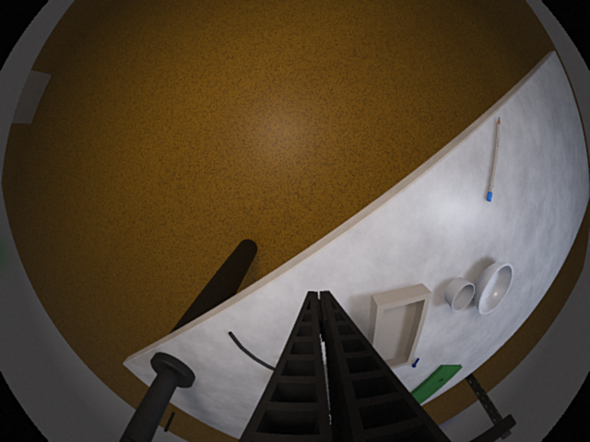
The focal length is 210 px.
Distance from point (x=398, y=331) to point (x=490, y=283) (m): 0.178 m
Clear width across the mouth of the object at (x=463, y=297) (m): 0.041 m
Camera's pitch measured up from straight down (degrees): 13 degrees
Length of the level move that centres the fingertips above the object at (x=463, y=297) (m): 0.221 m
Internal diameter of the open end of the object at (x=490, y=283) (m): 0.080 m
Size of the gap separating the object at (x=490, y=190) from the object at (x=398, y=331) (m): 0.142 m
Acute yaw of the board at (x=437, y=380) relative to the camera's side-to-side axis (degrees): 66 degrees
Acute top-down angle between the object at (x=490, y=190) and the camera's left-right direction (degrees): 77 degrees
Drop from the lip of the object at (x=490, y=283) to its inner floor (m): 0.023 m
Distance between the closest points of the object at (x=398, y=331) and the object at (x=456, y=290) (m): 0.042 m
